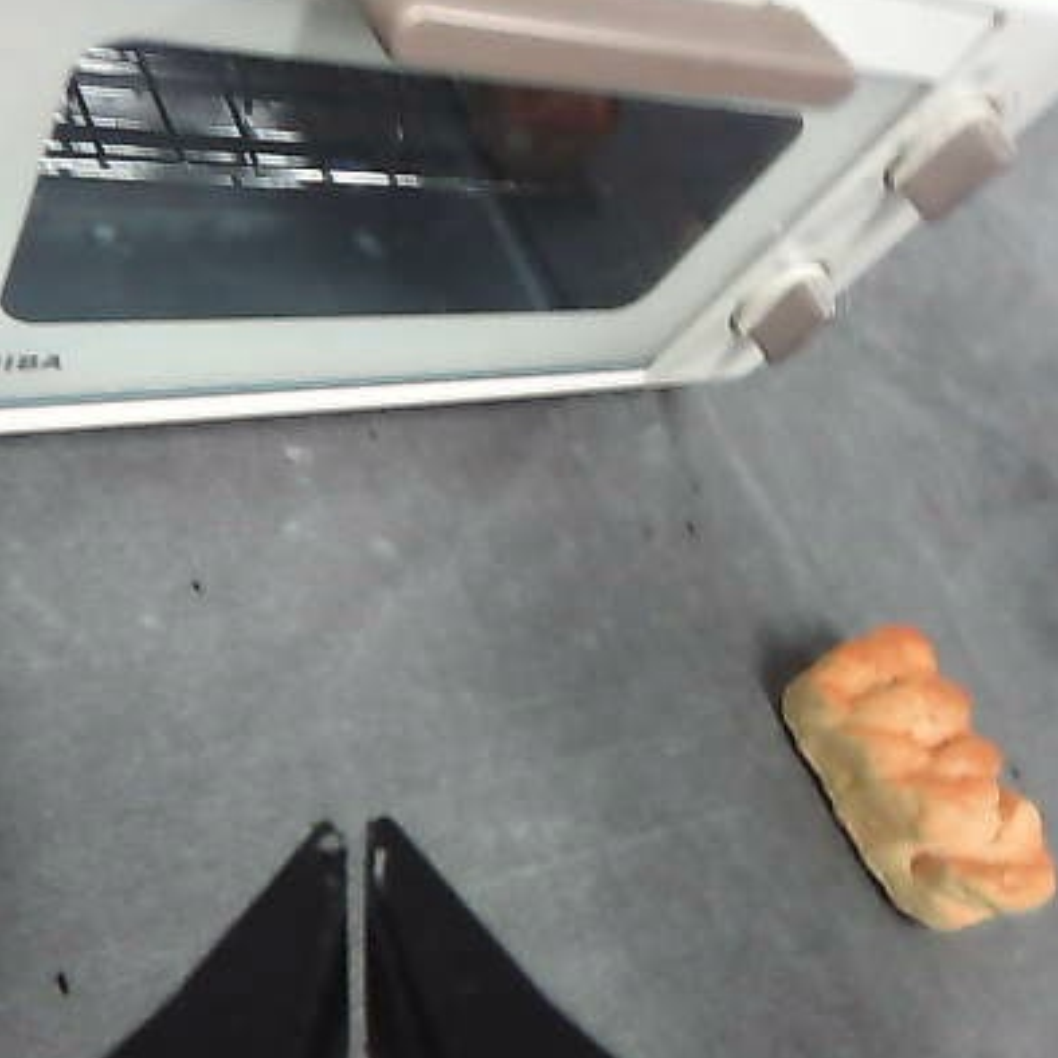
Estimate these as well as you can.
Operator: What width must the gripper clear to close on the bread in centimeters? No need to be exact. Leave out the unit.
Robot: 6
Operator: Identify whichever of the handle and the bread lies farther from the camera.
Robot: bread
